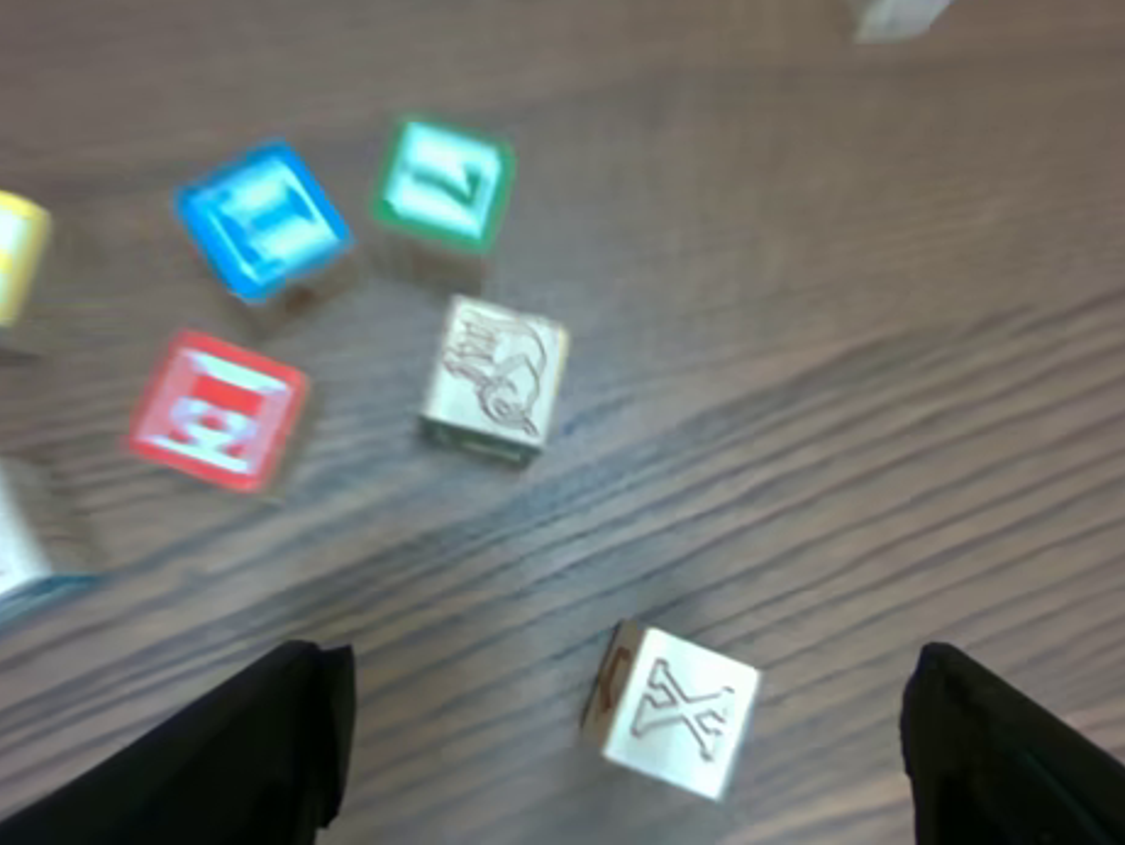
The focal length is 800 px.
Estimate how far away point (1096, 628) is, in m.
0.24
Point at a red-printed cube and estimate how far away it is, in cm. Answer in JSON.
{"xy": [215, 421], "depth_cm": 17.6}
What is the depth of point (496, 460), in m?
0.22
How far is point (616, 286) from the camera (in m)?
0.23
